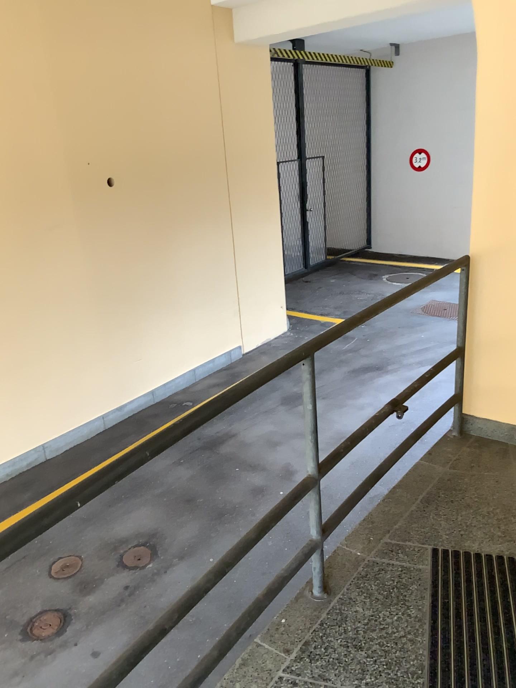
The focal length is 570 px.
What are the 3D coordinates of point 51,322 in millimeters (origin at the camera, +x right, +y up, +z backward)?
(-1703, 115, -4730)

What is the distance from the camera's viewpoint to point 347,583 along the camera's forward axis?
2041 mm

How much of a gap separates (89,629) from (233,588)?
33.4 inches

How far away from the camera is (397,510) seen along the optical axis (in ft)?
7.96

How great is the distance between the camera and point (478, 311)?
2740mm

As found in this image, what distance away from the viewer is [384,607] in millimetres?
1926

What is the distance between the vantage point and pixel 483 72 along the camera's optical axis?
2449mm

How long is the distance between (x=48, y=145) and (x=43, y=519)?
4.10 meters

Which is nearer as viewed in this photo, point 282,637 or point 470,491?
point 282,637

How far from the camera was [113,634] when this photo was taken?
9.91 feet

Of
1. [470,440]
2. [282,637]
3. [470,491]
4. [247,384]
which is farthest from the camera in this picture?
[470,440]

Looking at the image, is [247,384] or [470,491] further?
[470,491]

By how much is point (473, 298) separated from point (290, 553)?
1642mm

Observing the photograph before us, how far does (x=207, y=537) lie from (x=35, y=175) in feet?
9.84

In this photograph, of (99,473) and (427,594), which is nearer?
(99,473)

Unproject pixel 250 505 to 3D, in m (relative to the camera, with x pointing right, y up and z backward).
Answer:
(-0.05, -1.18, -3.98)

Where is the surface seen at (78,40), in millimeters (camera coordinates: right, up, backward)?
(-1396, 2311, -4461)

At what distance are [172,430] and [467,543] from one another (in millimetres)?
1461

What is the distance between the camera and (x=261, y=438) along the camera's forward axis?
4.99 metres

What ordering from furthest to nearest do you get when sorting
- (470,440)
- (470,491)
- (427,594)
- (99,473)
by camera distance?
(470,440), (470,491), (427,594), (99,473)

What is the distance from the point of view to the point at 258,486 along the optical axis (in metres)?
4.19

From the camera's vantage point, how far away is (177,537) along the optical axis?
12.4ft

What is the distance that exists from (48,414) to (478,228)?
376 centimetres
